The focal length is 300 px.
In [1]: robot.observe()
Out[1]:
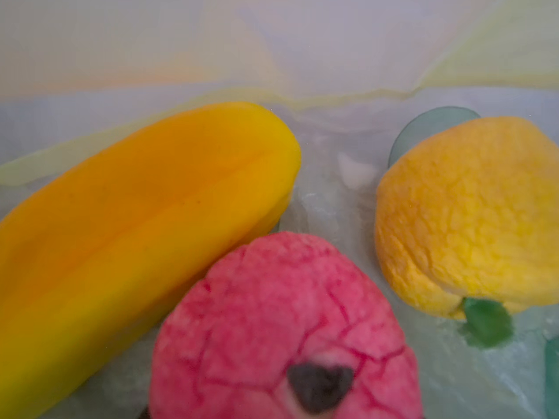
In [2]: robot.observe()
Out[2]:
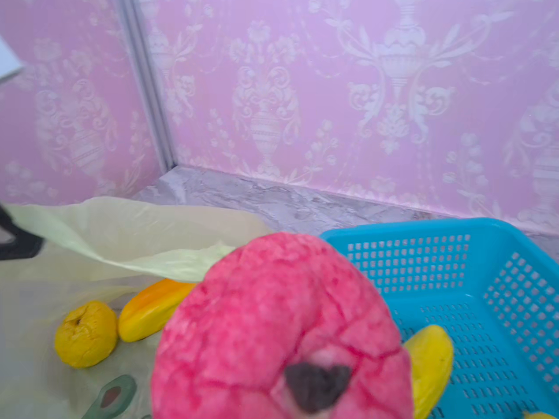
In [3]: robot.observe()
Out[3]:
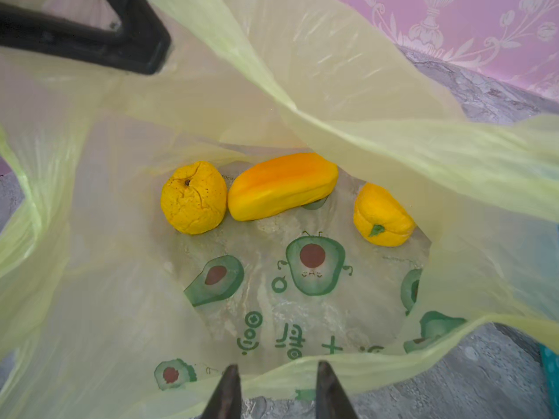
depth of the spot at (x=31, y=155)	11.3 cm.
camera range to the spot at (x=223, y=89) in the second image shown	69.8 cm.
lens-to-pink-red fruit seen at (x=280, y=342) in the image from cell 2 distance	6.1 cm.
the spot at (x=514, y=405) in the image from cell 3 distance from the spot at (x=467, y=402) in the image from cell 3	3.5 cm.
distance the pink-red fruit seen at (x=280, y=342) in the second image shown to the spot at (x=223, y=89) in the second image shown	71.2 cm.
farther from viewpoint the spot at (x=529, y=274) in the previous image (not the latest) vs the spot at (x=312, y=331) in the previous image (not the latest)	The spot at (x=529, y=274) in the previous image (not the latest).
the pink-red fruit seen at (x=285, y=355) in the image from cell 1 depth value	6.3 cm.
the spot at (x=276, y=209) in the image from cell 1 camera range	10.5 cm.
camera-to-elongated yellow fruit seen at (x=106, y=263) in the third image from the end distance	7.8 cm.
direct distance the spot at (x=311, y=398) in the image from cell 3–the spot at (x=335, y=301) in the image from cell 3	8.0 cm.
